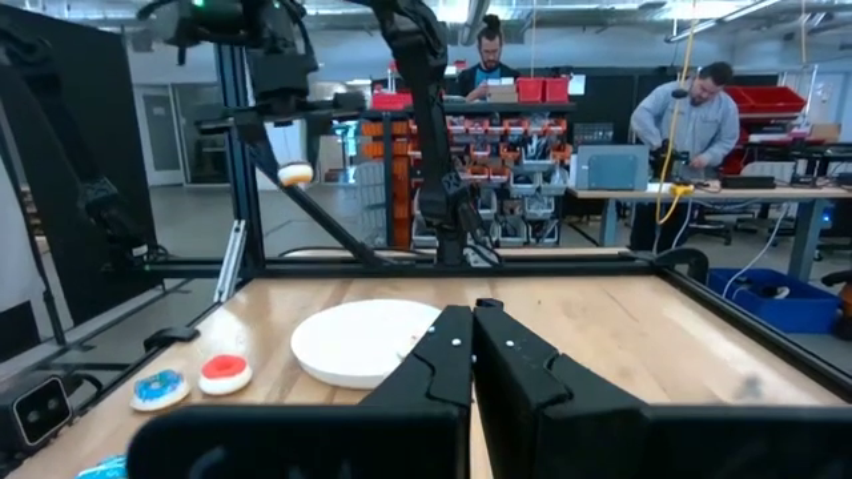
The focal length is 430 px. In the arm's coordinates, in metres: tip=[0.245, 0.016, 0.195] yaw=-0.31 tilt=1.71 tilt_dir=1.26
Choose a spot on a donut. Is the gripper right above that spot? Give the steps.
Donut: pixel (226, 371)
Where the gripper would land: below the image
Gap right in the image ≈ -0.221 m
Gap up in the image ≈ 0.290 m
Image right, in the arm's axes = (cos(yaw), sin(yaw)) = (cos(-0.31), sin(-0.31)) = (0.952, -0.305)
Image up, in the arm's axes = (-sin(yaw), cos(yaw)) = (0.305, 0.952)
Move = gap right * image right + gap up * image up = -0.221 * (0.952, -0.305) + 0.290 * (0.305, 0.952) = (-0.122, 0.343) m
Goal = tip + move = (0.245, 0.016) + (-0.122, 0.343) = (0.123, 0.359) m
Length of the move = sqrt((-0.122)^2 + 0.343^2) = 0.364 m
Lined up (within 0.02 m)? 0.364 >= 0.02, so no
